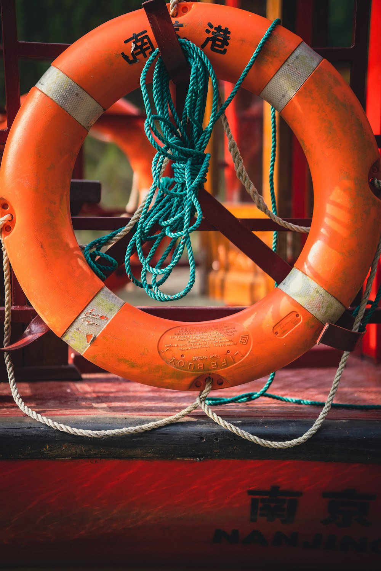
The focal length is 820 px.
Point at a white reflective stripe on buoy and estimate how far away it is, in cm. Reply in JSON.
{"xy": [290, 76], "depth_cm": 155.5}
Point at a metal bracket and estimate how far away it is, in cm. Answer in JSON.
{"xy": [340, 337], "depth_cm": 155.7}
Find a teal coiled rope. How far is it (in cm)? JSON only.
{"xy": [184, 172], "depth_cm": 156.9}
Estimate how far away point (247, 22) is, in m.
1.555
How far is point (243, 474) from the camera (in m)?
1.541
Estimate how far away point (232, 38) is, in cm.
155.2
